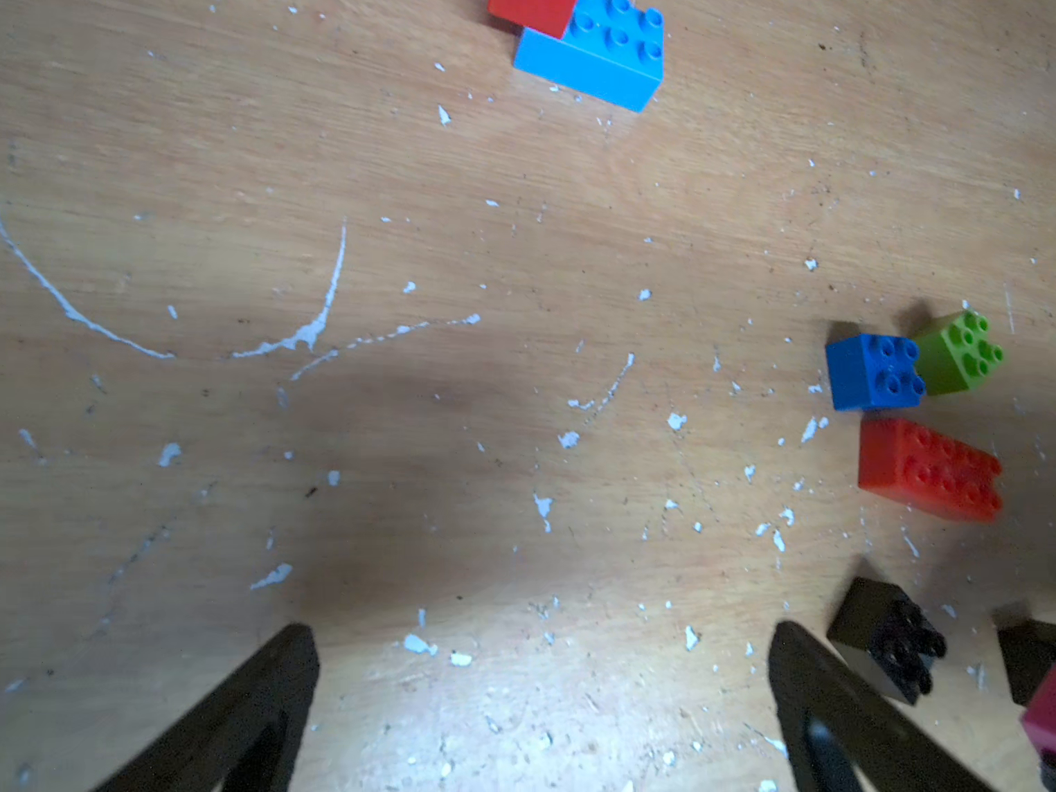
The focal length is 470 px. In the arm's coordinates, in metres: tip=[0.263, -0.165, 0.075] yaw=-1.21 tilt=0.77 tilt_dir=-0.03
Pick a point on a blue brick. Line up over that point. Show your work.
Blue brick: pixel (873, 381)
Where the gripper would land: (459, 584)
Gap right in the image ≈ 0.183 m
Gap up in the image ≈ 0.074 m
Image right, in the arm's axes = (cos(yaw), sin(yaw)) = (cos(-1.21), sin(-1.21)) = (0.353, -0.936)
Image up, in the arm's axes = (-sin(yaw), cos(yaw)) = (0.936, 0.353)
Move = gap right × image right + gap up × image up = 0.183 × (0.353, -0.936) + 0.074 × (0.936, 0.353) = (0.134, -0.145) m
Target = tip + move = (0.263, -0.165) + (0.134, -0.145) = (0.397, -0.310) m
Distance to move = √(0.134² + (-0.145)²) = 0.197 m
Lined up before moving (within 0.02 m)? 0.197 ≥ 0.02, so no
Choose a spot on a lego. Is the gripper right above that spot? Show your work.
Lego: pixel (915, 464)
Where the gripper would land: (459, 584)
Gap right in the image ≈ 0.198 m
Gap up in the image ≈ 0.040 m
Image right, in the arm's axes = (cos(yaw), sin(yaw)) = (cos(-1.21), sin(-1.21)) = (0.353, -0.936)
Image up, in the arm's axes = (-sin(yaw), cos(yaw)) = (0.936, 0.353)
Move = gap right × image right + gap up × image up = 0.198 × (0.353, -0.936) + 0.040 × (0.936, 0.353) = (0.107, -0.171) m
Target = tip + move = (0.263, -0.165) + (0.107, -0.171) = (0.370, -0.336) m
Distance to move = √(0.107² + (-0.171)²) = 0.202 m
Lined up (within 0.02 m)? 0.202 ≥ 0.02, so no
